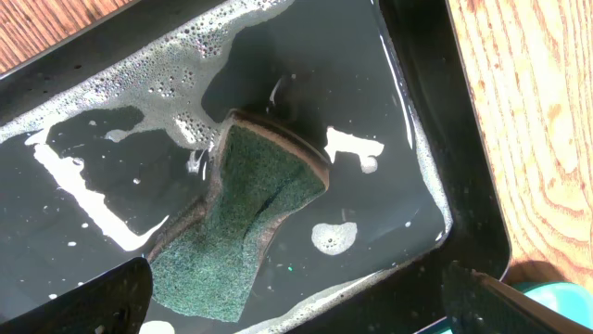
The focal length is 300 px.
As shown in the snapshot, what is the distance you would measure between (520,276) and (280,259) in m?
0.179

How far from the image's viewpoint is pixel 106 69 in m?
0.123

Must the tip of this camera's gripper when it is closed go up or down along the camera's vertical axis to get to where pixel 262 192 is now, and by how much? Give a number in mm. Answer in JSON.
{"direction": "up", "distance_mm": 23}

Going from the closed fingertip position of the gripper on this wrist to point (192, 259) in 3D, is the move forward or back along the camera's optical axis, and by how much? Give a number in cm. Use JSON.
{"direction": "forward", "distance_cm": 3.4}

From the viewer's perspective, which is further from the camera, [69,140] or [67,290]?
[67,290]

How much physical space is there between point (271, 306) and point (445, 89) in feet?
0.494

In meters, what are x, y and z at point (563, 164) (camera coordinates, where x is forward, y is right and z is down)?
(0.189, 0.169, -0.002)

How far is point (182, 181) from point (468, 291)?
12.5 centimetres

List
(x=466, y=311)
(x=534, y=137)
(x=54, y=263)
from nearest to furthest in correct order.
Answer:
(x=466, y=311) < (x=54, y=263) < (x=534, y=137)

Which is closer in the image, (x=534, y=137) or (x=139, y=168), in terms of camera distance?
(x=139, y=168)

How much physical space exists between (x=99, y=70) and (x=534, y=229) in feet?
0.883

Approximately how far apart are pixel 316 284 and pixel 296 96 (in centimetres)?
11.1

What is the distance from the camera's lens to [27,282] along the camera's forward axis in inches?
5.94

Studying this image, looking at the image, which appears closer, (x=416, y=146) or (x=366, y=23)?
(x=366, y=23)

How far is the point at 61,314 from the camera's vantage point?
0.198ft

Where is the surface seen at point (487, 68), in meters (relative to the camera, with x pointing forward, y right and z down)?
(0.159, 0.101, -0.053)

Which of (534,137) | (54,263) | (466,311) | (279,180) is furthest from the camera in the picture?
(534,137)

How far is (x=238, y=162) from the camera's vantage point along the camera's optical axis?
0.121 m

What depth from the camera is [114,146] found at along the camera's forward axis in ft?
0.445

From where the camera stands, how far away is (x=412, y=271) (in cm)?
18.2

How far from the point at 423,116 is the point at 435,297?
9.8cm

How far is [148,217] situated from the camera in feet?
0.492

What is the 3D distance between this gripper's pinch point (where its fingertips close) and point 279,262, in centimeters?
7.9

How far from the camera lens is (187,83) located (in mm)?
132

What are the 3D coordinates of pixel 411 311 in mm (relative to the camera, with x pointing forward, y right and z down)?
(162, 62, 78)

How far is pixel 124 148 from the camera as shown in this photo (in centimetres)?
13.7

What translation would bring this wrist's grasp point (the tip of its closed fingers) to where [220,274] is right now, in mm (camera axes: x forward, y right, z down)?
(40, -33, 14)
